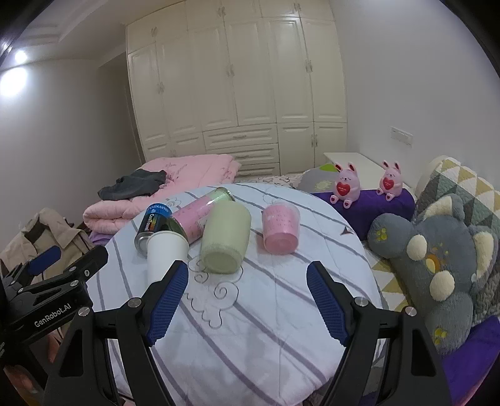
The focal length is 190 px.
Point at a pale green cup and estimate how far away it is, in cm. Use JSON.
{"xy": [225, 240], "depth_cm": 26.7}
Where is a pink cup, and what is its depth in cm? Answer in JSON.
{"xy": [279, 231], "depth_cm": 28.4}
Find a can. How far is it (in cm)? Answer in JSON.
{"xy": [153, 226], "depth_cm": 32.3}
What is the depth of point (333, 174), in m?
1.206
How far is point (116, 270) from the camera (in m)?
0.303
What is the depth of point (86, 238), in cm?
68.3
